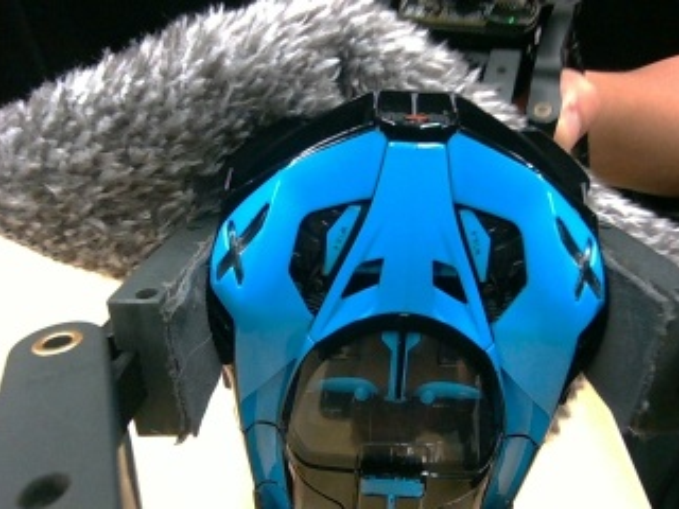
The surface at (563, 164) and the surface at (18, 325): which one is nearer to the camera? Reply in plain English. Answer: In this photo, of the surface at (563, 164) and the surface at (18, 325), the one closer to the camera is the surface at (563, 164).
The surface at (175, 476) is how far from the surface at (421, 429)? Answer in m. No need to be exact. Reply in plain English. Answer: The surface at (175, 476) lies at a distance from the surface at (421, 429) of about 0.19 m.
Between the surface at (421, 429) and the surface at (175, 476), which is nearer the lens? Reply in plain English. Answer: Of the two, the surface at (175, 476) and the surface at (421, 429), the one nearest the camera is the surface at (421, 429).
need distance the surface at (478, 196) to the surface at (18, 325)
Answer in m. No need to be exact. Reply in plain English. Answer: Measured point to point, the surface at (478, 196) and the surface at (18, 325) are 0.35 m apart.
What's the z-distance of the surface at (416, 158) from the camera? Answer in m. No need to be exact. Reply in plain English. Answer: In this image, the depth of the surface at (416, 158) is roughly 0.07 m.
I'd like the distance from the camera to the surface at (274, 166). Answer in m. No need to be exact. Reply in plain English. Answer: From the lens, the surface at (274, 166) is about 0.08 m away.
I'd like the distance from the camera to the surface at (478, 196). Answer in m. No need to be exact. Reply in plain English. Answer: The surface at (478, 196) has a depth from the camera of 0.07 m.
